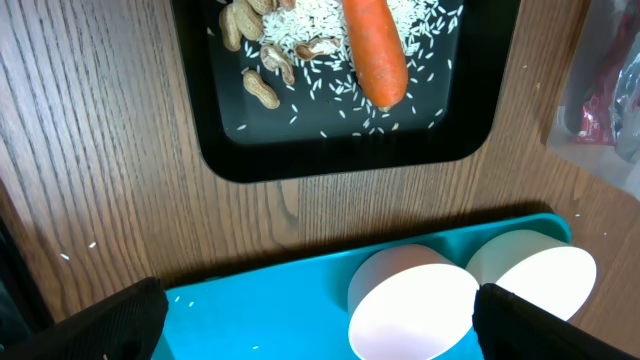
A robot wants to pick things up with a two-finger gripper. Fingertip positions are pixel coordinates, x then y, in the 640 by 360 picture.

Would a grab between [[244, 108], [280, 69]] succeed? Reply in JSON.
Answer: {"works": true}

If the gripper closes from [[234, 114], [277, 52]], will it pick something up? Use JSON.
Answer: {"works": false, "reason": "blocked"}

